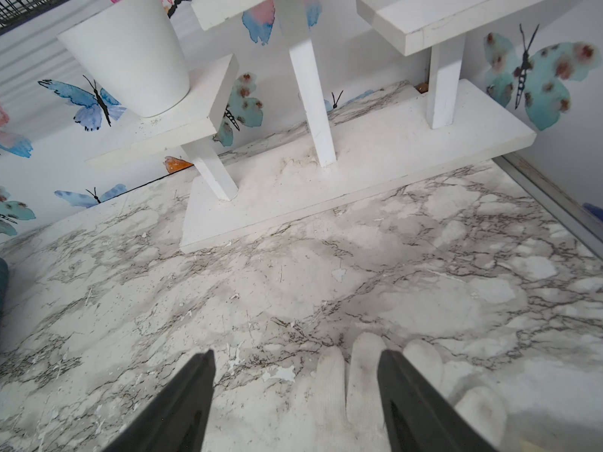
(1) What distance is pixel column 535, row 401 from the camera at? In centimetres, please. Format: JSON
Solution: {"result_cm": 18.7}
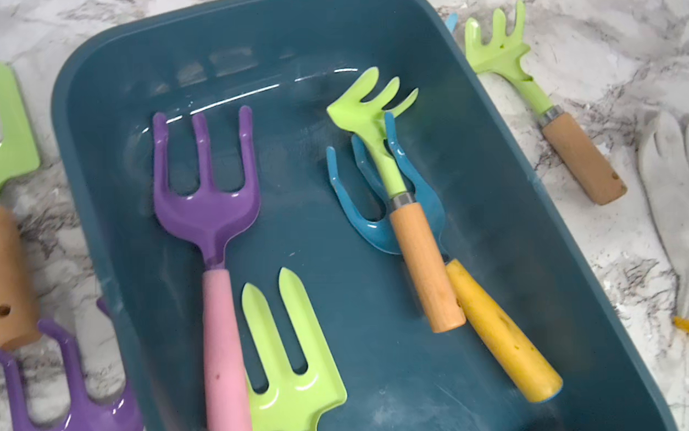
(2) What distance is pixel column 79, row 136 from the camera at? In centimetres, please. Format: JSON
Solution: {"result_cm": 18.9}
